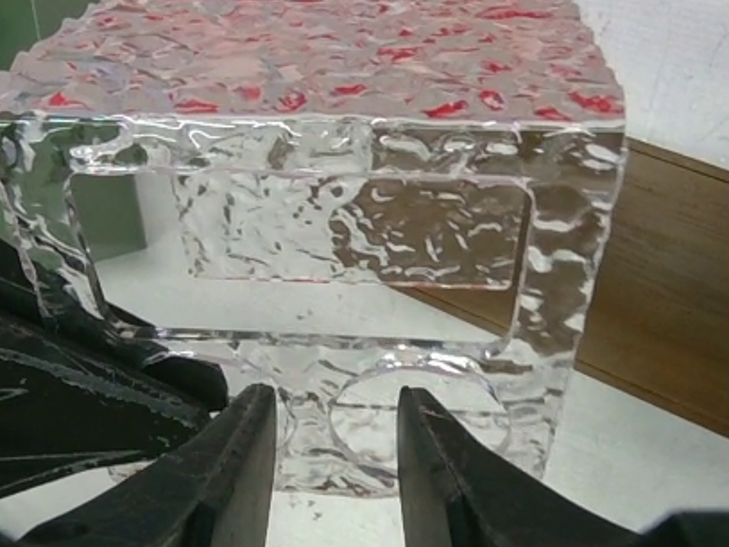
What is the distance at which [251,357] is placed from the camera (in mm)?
143

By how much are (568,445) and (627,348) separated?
61 millimetres

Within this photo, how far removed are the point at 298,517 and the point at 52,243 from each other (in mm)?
294

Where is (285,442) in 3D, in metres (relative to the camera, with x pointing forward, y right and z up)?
(0.158, -0.018, -0.038)

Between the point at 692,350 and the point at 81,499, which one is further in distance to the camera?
the point at 81,499

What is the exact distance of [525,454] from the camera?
15.1 centimetres

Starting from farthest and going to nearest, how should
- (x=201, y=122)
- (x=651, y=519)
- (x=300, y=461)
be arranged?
1. (x=651, y=519)
2. (x=300, y=461)
3. (x=201, y=122)

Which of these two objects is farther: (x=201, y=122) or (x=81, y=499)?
(x=81, y=499)

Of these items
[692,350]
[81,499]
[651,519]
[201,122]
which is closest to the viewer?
[201,122]

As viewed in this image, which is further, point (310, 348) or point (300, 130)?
point (310, 348)

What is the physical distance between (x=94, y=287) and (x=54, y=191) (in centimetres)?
2.1

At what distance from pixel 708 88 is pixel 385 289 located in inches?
6.86

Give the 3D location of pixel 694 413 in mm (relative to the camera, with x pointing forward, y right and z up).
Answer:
(294, 138, -59)

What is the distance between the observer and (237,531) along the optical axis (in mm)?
95

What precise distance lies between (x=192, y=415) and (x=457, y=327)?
22.6cm

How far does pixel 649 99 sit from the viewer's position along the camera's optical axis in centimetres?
32.8

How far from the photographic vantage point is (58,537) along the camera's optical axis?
68 mm

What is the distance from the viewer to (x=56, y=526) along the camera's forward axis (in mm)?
72

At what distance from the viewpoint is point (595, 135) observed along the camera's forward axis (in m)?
0.106

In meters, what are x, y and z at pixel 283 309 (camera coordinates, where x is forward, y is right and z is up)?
(0.386, -0.044, -0.020)

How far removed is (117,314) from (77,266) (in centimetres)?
1.7

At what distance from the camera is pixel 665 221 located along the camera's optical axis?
298 millimetres

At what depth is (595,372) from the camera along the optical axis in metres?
0.309
